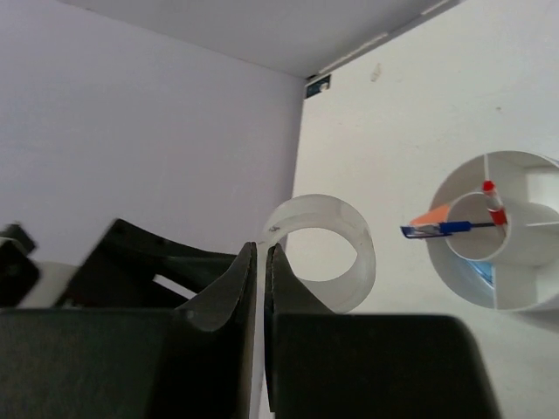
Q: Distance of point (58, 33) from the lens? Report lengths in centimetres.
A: About 68.0 cm.
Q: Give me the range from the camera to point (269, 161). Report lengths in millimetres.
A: About 880 mm.
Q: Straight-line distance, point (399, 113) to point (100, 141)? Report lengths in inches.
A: About 23.6 in.
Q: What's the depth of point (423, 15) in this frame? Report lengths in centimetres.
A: About 56.1 cm.
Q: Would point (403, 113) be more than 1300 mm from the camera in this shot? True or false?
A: False.
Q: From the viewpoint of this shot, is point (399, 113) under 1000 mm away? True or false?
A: True.
